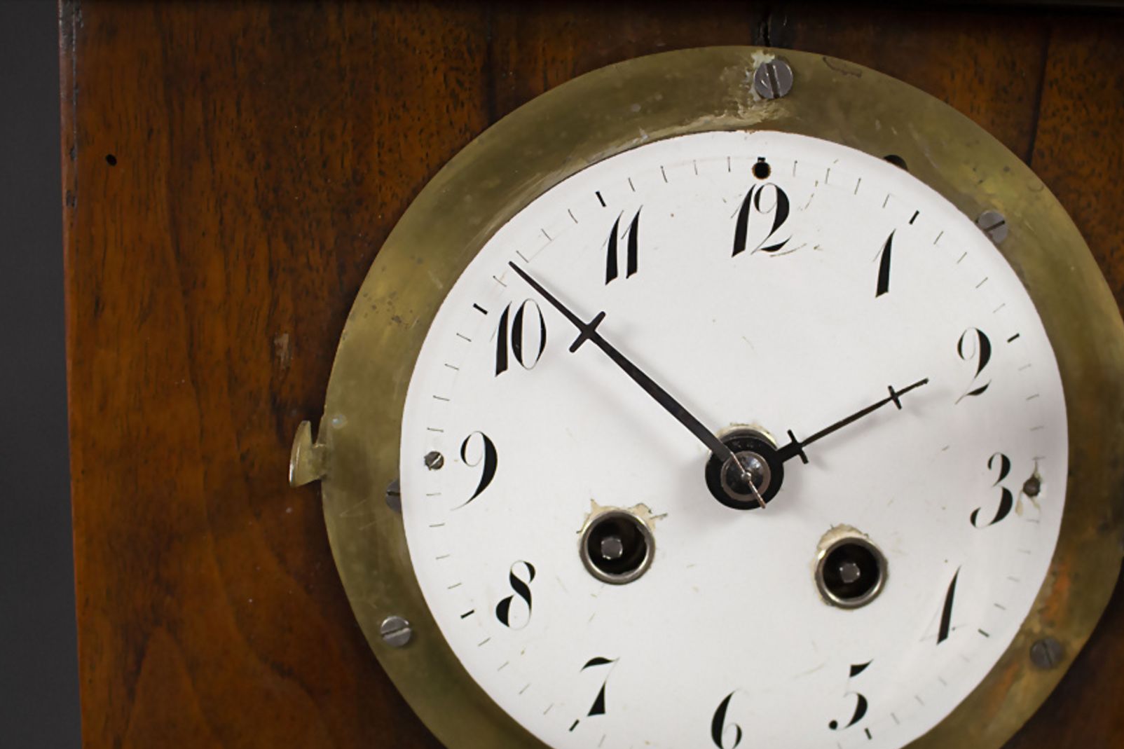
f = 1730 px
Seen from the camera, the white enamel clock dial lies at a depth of twenty-six centimetres.
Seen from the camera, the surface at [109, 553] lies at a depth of twenty-six centimetres.
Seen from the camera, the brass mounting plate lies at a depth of twenty-six centimetres.
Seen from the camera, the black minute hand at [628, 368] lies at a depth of twenty-six centimetres.
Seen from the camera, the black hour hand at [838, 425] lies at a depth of twenty-six centimetres.
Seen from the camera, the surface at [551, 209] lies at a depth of twenty-six centimetres.
